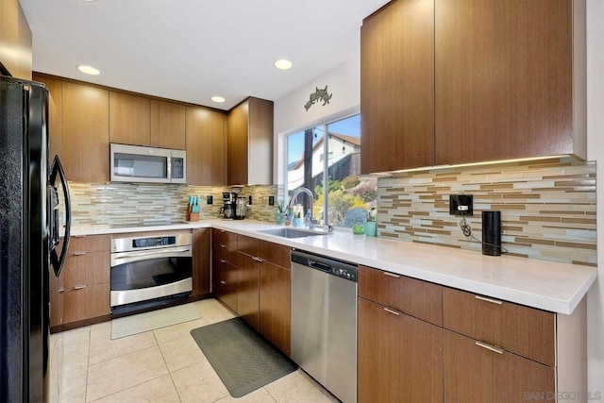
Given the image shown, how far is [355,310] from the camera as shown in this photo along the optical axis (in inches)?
56.4

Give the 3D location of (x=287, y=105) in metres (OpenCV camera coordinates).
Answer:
(-0.16, -1.07, 3.07)

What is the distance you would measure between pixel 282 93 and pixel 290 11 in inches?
53.6

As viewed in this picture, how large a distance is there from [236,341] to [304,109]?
223cm

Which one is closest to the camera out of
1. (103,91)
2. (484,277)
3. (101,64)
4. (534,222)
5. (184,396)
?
(484,277)

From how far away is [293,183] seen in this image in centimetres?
317

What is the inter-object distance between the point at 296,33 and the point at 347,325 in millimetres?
1907

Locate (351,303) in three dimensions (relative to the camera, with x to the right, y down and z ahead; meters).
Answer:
(0.26, 0.54, 1.46)

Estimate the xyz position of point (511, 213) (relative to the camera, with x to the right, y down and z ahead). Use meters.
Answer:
(1.06, 0.06, 1.39)

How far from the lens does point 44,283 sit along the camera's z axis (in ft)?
3.69

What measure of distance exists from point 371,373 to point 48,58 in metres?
3.27

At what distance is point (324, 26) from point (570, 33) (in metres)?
1.30

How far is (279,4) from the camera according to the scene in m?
1.63

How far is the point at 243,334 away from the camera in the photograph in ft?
7.72

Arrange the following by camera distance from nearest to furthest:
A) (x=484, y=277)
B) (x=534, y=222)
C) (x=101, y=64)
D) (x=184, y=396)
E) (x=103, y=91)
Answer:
(x=484, y=277) → (x=534, y=222) → (x=184, y=396) → (x=101, y=64) → (x=103, y=91)

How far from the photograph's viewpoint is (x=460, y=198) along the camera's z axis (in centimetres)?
158

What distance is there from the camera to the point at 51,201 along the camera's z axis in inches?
50.8

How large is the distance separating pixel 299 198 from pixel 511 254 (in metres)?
2.02

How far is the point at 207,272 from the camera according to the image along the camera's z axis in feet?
10.2

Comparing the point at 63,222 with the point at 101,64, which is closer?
the point at 63,222

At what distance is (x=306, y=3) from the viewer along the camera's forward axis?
1.62 metres

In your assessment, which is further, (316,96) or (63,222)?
(316,96)

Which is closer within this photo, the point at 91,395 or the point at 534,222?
the point at 534,222
